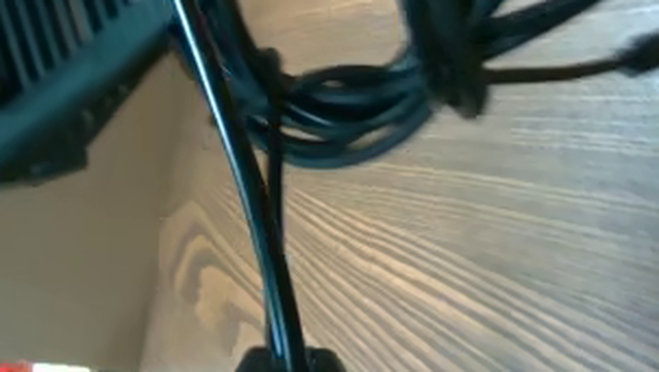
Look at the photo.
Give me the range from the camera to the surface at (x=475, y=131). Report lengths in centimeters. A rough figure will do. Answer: About 32 cm.
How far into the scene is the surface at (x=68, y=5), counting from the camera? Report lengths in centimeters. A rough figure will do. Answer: Approximately 16 cm.
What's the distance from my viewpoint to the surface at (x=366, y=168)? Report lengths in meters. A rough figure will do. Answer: About 0.40 m.
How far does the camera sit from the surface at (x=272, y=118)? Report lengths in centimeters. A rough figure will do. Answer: 17 cm.
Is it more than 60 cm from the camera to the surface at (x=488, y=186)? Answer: nope
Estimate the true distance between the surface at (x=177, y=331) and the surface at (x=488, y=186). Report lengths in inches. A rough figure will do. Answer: I'd say 20 in.
